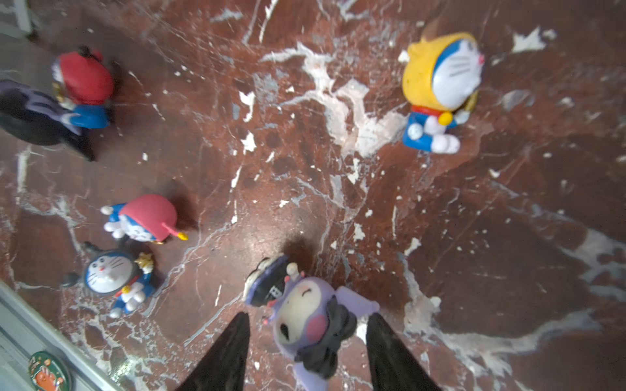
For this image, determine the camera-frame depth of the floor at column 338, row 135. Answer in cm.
12.2 cm
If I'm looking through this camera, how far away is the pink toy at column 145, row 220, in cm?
13.0 cm
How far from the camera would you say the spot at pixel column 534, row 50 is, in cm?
9.7 cm
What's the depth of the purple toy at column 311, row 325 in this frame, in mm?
99 mm
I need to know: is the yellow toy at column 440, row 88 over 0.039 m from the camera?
yes
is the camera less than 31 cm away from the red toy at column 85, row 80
yes
